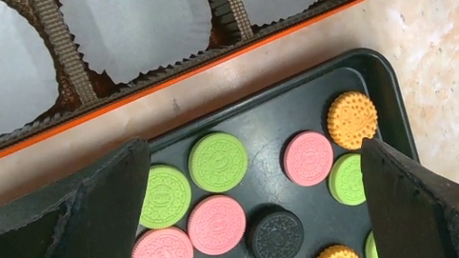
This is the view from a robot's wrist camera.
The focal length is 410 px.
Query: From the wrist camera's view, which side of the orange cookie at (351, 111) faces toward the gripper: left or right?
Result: left
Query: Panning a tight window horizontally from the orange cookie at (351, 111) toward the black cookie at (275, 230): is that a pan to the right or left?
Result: left
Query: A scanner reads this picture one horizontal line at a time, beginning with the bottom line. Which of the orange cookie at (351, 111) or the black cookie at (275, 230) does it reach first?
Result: the black cookie
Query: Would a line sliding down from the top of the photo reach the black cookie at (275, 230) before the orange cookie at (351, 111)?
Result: no
